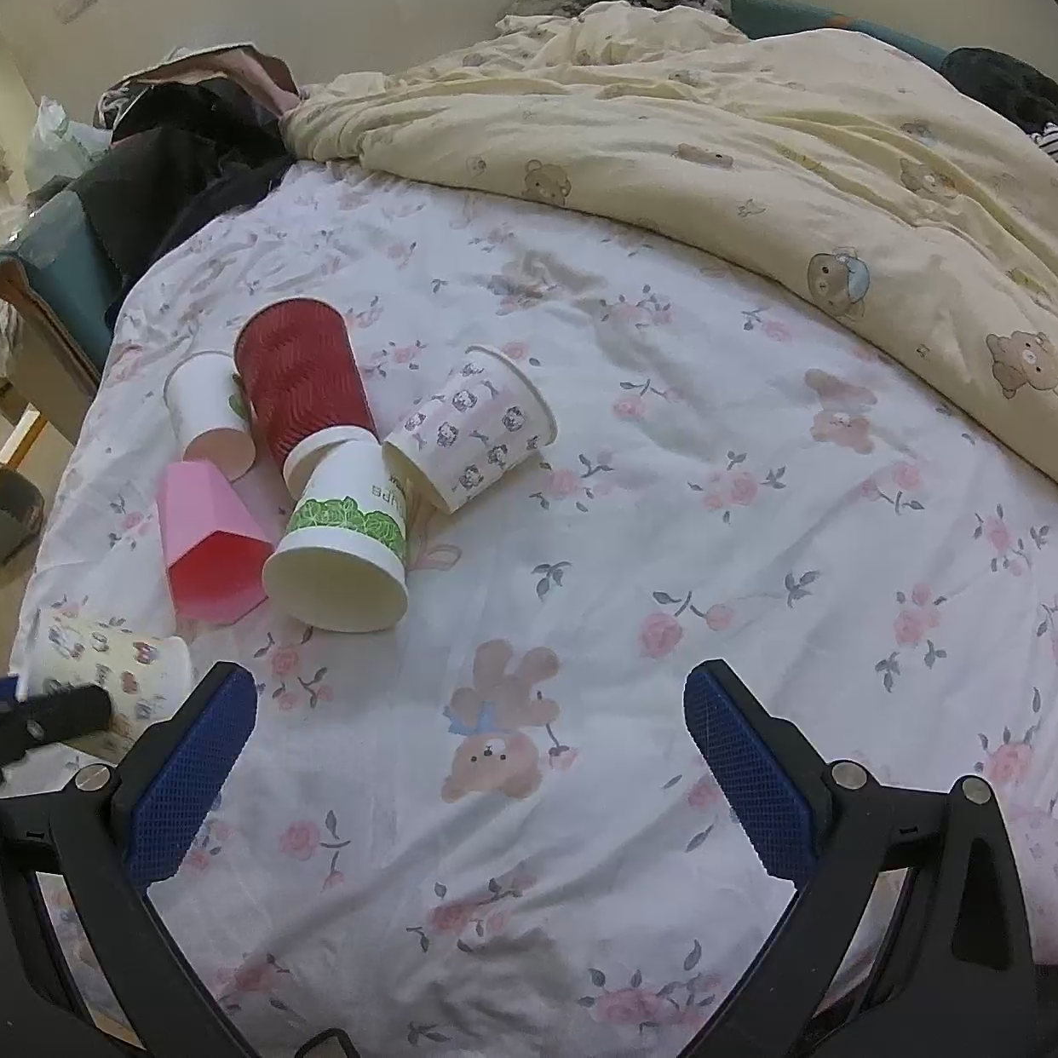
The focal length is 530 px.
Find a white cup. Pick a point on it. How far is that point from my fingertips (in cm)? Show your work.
Where the fingertips would meet: pixel (474, 662), depth ≈ 12.9 cm
White cup: pixel (488, 417), depth ≈ 25.6 cm
Ahead = object depth - fingertip depth = 25.6 - 12.9 = 12.7 cm
Right of the fingertips ≈ 0.8 cm
Down from the fingertips ≈ -8.6 cm
Total distance = √(ahead² + right² + down²) = √(12.7² + 0.8² + (-8.6)²) = 15.4 cm
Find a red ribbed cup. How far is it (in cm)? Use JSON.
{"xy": [294, 356], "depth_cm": 30.3}
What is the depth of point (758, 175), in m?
0.32
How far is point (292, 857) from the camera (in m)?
0.20
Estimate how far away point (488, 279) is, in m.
0.42
